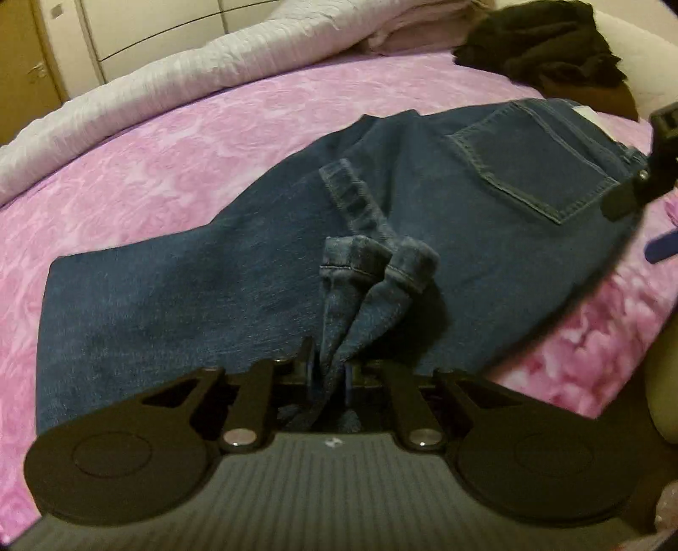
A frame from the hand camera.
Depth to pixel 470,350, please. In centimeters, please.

It's 15.1 cm away.

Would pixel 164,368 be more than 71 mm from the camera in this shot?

yes

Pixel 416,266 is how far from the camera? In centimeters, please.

Its depth is about 13.0 cm.

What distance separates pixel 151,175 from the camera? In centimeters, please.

I'd estimate 40.6 cm.

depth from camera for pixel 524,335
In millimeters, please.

151 mm or so.

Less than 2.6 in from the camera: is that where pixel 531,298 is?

no

